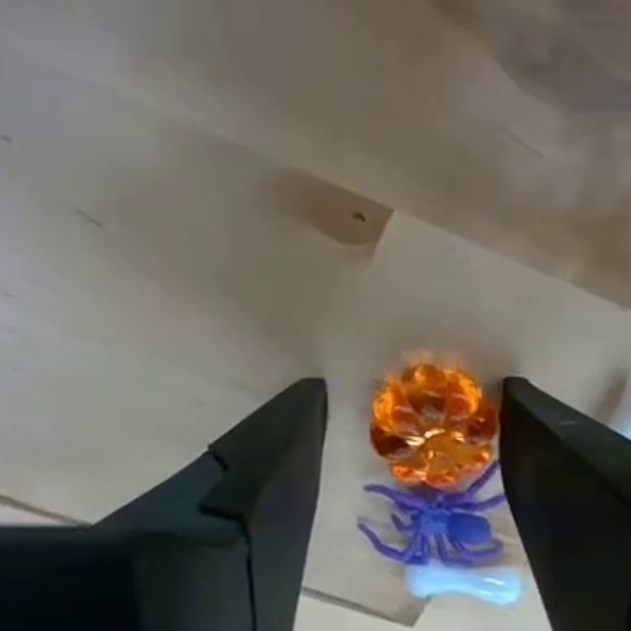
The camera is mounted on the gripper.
Q: What's the left/right, up/down, in/out move that gets the jaws onto the orange pumpkin trinket located at (432, 423)?
A: right by 0.1 inches, down by 0.1 inches, back by 0.1 inches
